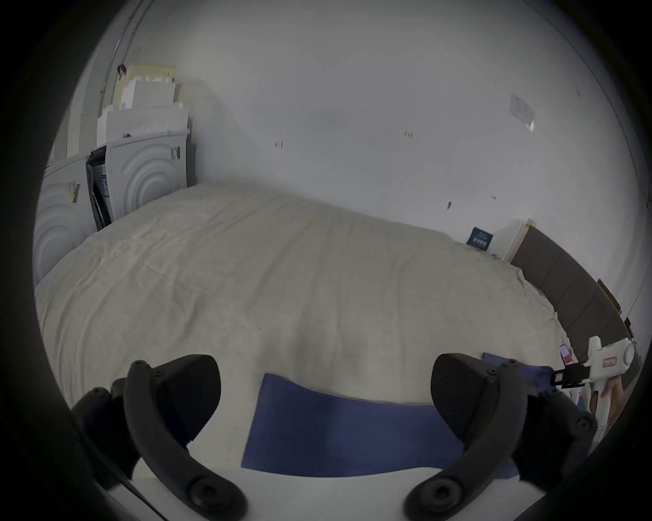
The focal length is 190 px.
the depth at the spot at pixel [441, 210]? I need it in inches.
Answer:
36.3 inches
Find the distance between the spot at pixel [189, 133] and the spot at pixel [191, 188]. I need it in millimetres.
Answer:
409 millimetres
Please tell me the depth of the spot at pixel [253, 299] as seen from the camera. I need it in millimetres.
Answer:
349 millimetres
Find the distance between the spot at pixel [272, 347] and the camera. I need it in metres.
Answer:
0.279 metres
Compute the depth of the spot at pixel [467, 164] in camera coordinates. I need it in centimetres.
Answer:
75.7 centimetres
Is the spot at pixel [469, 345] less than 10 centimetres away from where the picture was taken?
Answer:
nope
